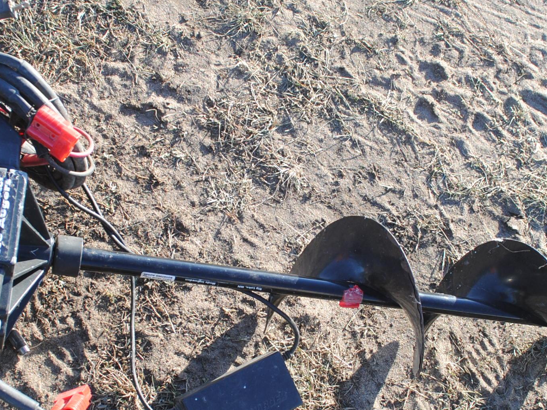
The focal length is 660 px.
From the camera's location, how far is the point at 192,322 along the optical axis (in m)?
3.07

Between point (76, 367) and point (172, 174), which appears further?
point (172, 174)

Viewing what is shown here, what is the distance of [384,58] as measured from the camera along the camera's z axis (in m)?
4.00

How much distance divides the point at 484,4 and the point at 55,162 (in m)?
3.04

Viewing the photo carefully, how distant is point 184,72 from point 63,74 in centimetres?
63

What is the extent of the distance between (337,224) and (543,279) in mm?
903

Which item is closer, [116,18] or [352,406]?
[352,406]

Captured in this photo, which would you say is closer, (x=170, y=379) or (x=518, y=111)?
(x=170, y=379)

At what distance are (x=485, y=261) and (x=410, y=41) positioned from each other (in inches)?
66.6

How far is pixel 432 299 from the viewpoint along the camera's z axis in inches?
111

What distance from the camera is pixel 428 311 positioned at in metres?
2.97

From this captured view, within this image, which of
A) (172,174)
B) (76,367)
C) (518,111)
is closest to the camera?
(76,367)

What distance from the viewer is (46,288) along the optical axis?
9.86ft

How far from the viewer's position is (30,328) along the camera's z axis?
292 centimetres

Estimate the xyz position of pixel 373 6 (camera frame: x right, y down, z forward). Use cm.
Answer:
(62, -123, 418)

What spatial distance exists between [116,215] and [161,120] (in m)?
0.58

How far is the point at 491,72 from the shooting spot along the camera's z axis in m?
4.12

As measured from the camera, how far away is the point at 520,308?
2908 mm

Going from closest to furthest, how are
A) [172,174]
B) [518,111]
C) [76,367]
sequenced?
[76,367] → [172,174] → [518,111]

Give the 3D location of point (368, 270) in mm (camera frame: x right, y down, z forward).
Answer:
(404, 281, 2801)

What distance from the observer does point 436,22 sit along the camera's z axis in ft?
13.9

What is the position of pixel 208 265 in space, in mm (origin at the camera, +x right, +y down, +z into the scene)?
(-264, 248, 2701)

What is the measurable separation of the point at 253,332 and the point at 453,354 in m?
1.00
